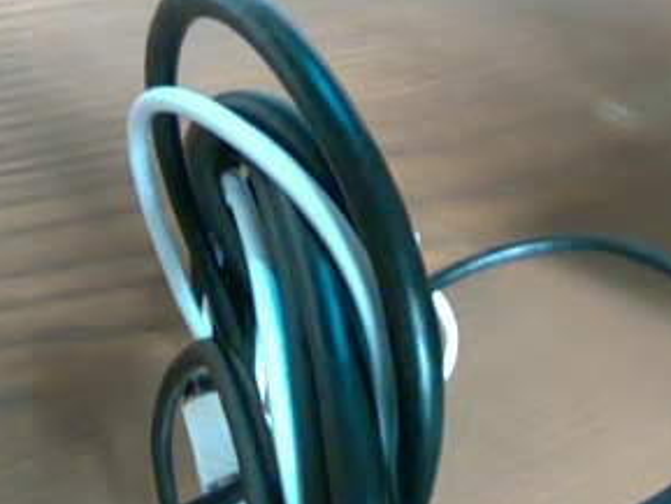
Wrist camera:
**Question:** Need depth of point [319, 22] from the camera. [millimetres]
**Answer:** That's 351 mm.

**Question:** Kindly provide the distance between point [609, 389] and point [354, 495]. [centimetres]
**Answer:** It's about 25.0 cm.

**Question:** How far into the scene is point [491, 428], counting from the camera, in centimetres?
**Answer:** I'd estimate 28.0 cm.

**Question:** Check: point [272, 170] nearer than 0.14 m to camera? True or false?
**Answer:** true

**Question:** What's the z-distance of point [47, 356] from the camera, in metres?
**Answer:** Maybe 0.253 m.

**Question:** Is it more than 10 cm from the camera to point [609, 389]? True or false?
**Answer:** true

